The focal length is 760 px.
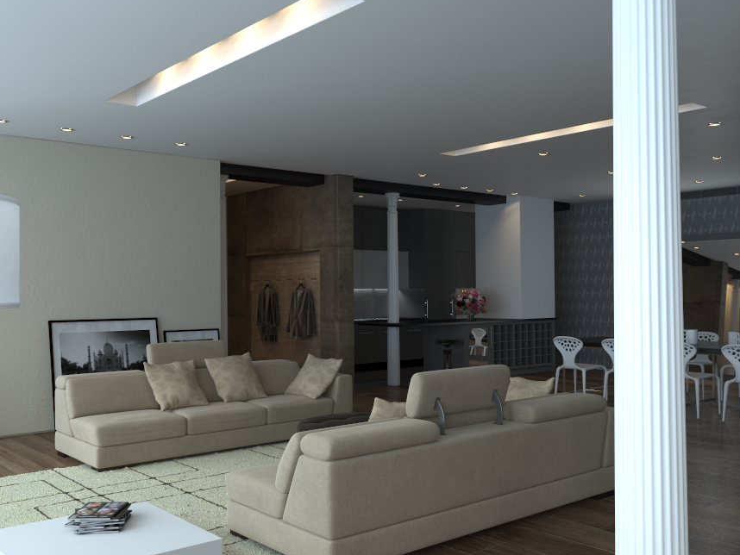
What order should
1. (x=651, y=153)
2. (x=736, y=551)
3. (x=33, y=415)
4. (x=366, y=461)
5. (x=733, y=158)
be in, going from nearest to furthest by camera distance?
(x=651, y=153) < (x=366, y=461) < (x=736, y=551) < (x=33, y=415) < (x=733, y=158)

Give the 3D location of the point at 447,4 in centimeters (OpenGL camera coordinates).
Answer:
(43, 152, -426)

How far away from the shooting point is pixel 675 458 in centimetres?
195

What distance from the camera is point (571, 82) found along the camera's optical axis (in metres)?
5.87

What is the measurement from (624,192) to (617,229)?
0.33 feet

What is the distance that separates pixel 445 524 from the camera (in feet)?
13.6

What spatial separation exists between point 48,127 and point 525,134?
184 inches

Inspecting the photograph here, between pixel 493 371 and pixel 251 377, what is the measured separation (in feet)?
10.6

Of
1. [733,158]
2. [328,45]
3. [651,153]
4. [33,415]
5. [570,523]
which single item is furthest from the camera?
[733,158]

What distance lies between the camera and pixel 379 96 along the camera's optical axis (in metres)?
6.25

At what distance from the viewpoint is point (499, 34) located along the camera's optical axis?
477 cm

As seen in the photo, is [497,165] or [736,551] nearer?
[736,551]

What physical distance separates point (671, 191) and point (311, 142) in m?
6.42

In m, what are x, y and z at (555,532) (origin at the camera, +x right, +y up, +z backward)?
(1.07, -1.48, -4.45)

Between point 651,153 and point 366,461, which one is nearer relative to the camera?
point 651,153

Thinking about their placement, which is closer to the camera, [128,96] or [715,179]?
[128,96]

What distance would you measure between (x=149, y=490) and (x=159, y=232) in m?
3.92

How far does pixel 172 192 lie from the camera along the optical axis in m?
8.72

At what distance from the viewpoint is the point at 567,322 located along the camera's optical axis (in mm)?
14214

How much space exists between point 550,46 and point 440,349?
7.75 m

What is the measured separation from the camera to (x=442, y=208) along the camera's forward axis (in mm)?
14594

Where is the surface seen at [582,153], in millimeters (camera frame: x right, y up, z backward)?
(2474, 1440, -8944)

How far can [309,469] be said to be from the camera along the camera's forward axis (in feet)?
12.4
